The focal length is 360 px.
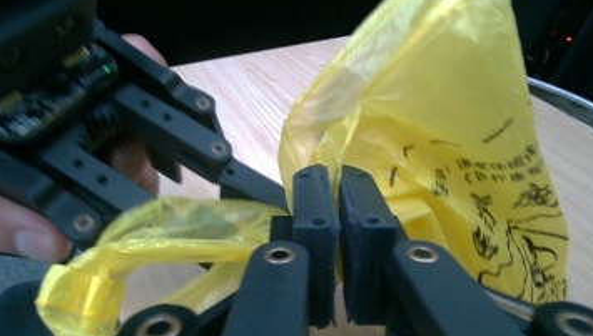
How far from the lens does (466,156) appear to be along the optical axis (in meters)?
0.143

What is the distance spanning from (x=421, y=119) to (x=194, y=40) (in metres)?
0.965

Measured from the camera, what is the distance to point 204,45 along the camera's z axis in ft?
3.318

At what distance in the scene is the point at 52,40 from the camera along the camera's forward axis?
124mm

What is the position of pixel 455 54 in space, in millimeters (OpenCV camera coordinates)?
(55, -40, 126)

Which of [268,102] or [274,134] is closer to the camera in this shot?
[274,134]

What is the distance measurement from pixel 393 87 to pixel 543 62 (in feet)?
6.172

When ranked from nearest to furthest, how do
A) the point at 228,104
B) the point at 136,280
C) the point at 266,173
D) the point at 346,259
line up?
the point at 346,259, the point at 136,280, the point at 266,173, the point at 228,104

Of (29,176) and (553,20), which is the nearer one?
(29,176)

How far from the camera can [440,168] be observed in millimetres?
144

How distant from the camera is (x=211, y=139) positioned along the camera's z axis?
0.141 metres

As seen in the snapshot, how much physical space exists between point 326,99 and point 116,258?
3.36 inches

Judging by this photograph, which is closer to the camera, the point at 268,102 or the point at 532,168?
the point at 532,168

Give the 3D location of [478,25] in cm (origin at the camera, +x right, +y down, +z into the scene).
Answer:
(6.3, -4.9, 12.4)

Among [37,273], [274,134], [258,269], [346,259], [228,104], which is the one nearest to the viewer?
[258,269]

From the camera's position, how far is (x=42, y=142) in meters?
0.125

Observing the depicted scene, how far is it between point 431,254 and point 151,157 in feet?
0.474

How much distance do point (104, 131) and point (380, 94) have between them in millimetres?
108

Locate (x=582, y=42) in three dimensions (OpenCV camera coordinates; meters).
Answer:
(1.089, -0.478, 1.366)

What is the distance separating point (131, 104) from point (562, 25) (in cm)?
185.4

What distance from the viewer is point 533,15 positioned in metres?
1.381

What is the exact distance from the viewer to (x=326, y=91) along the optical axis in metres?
0.133

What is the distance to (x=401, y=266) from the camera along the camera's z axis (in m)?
0.066
